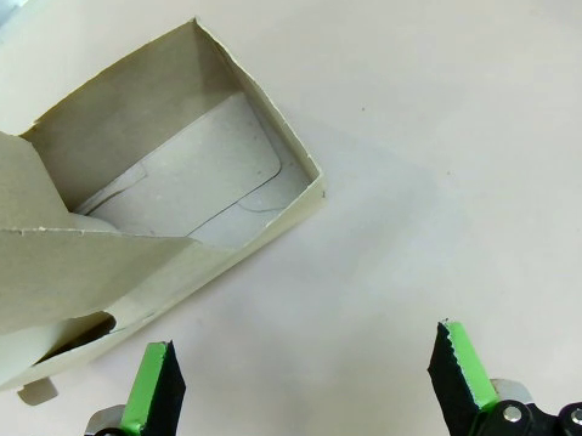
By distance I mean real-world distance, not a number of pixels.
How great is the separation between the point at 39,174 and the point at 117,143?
57 millimetres

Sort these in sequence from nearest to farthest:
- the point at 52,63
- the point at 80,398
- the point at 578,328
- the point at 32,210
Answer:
the point at 32,210 < the point at 578,328 < the point at 80,398 < the point at 52,63

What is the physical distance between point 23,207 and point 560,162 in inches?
10.61

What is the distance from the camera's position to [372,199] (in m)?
0.24

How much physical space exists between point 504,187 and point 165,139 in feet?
0.64

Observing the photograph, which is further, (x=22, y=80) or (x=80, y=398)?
(x=22, y=80)

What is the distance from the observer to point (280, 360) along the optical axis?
0.23m

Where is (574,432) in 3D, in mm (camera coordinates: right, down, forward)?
(66, 48, 78)

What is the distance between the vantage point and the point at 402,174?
236 mm

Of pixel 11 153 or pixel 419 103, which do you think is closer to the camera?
pixel 11 153

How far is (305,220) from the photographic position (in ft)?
0.79

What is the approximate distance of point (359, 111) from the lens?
0.793ft

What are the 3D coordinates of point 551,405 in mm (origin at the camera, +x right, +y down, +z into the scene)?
(155, 109, 212)

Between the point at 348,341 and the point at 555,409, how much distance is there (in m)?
0.14

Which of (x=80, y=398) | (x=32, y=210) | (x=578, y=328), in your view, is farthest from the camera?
(x=80, y=398)

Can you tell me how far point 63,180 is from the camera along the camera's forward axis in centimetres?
21.2

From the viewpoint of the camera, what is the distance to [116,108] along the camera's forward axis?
190 mm

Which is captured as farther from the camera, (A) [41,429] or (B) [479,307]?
(A) [41,429]

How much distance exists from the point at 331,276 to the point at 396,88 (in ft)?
0.37

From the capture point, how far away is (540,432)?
84 millimetres

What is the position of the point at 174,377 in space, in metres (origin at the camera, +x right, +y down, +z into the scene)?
(-0.035, 0.047, 0.123)

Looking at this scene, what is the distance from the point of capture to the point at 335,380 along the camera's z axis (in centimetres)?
22.9

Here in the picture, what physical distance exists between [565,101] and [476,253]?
11.3cm
